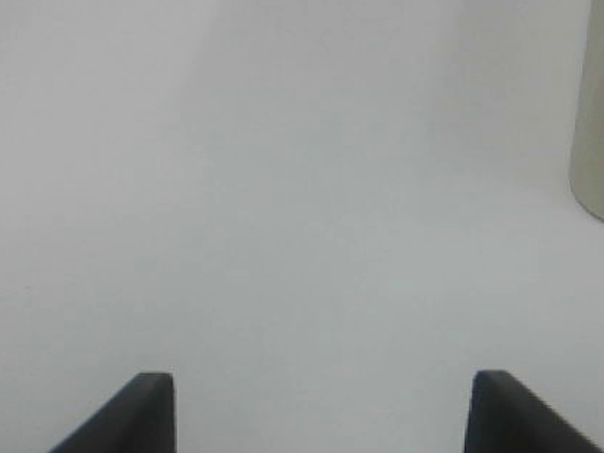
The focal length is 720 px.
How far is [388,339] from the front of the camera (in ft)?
1.20

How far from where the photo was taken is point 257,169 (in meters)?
0.43

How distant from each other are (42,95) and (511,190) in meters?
0.29

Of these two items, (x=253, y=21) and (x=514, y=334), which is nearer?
(x=514, y=334)

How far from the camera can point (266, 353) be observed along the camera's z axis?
362mm

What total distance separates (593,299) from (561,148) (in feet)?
0.34

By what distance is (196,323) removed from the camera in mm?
372

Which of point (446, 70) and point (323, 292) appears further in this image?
point (446, 70)

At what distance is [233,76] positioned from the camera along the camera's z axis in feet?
1.55

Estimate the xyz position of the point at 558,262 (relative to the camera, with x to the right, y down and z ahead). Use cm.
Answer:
(14.0, 1.9, 39.4)

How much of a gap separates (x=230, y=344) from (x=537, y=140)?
0.744 feet

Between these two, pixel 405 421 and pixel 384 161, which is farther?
pixel 384 161

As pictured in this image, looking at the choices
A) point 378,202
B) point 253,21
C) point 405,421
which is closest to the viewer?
point 405,421

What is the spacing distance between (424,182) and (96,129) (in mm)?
201

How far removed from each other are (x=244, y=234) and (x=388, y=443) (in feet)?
0.45

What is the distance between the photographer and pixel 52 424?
0.34m

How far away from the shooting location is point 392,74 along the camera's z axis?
1.561ft

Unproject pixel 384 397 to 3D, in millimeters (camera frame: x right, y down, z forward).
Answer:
(40, 82, 349)

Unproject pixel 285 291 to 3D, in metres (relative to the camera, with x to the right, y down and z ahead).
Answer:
(-0.009, 0.034, 0.383)

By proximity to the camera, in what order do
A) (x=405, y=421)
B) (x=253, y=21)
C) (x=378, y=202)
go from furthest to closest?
(x=253, y=21) > (x=378, y=202) > (x=405, y=421)

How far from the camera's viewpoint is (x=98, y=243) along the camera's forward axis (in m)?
0.40

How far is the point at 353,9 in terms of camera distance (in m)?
0.51

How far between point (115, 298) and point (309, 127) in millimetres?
158
